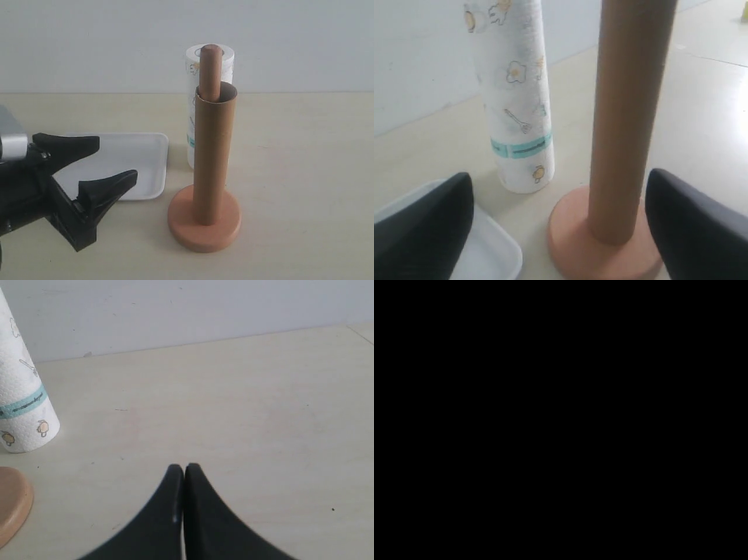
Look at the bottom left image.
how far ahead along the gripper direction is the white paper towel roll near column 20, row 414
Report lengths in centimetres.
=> 26.3
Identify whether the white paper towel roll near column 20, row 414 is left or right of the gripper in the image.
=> left
